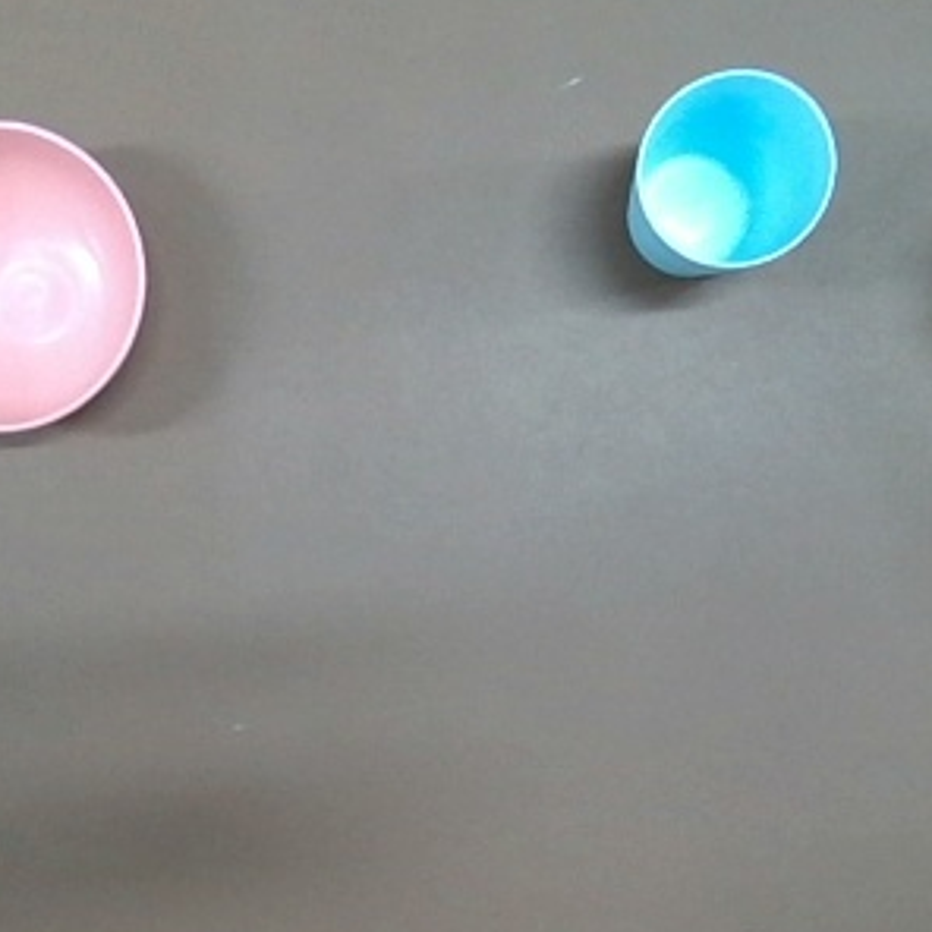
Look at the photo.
(1) Find the depth of the cup at (738, 159).
Solution: Around 0.543 m
(2) Is the cup at (738, 159)'s width bigger than 0.2 m? True or false?
Solution: False
